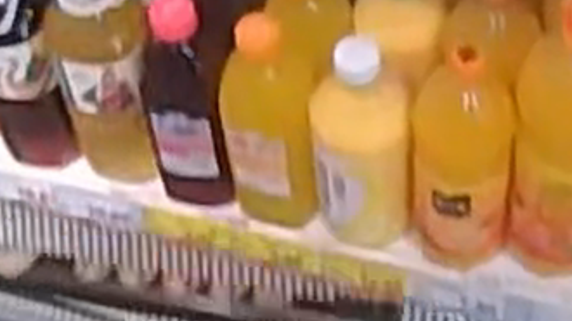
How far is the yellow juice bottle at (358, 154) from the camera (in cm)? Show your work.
Edge pixels: (360, 34), (358, 247)
Real span ≈ 19.1 cm
Span in the image = √((360 − 358)² + (247 − 34)²) = 213 px
Focal length ≈ 1320 px
Distance from the camera = focal length × real span / span in the image = 1320 × 19.1 / 213 = 118.4 cm
